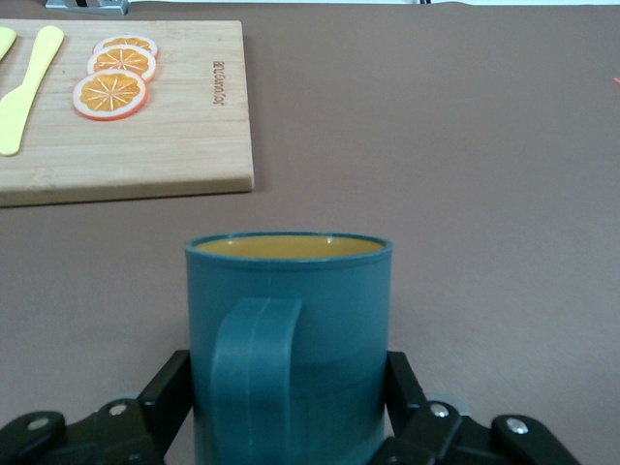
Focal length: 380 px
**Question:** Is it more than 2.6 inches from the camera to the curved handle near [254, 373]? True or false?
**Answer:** True.

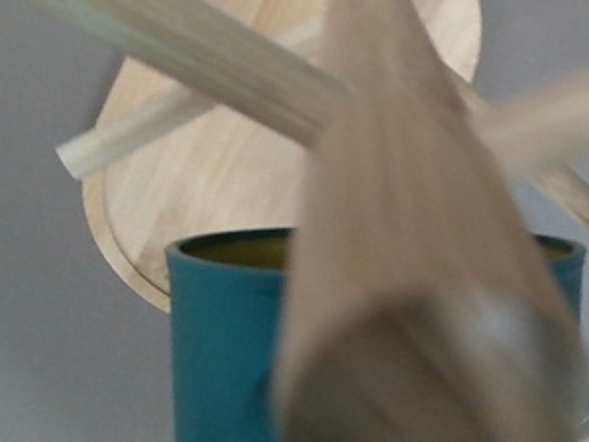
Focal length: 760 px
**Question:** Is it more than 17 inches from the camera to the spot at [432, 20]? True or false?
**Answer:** False.

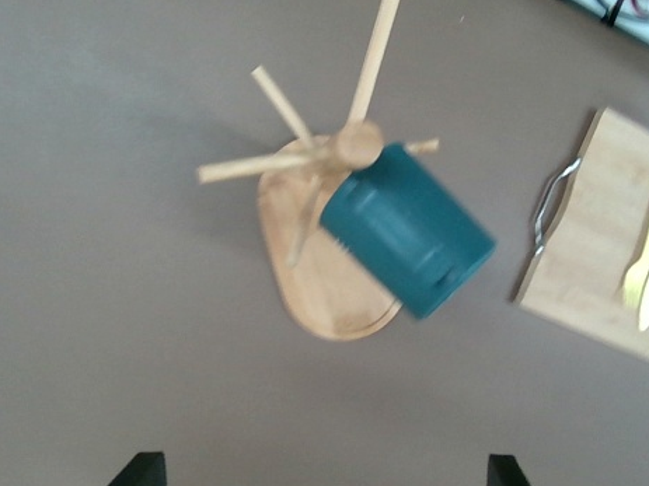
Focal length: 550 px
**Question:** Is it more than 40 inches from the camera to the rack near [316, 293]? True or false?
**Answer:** False.

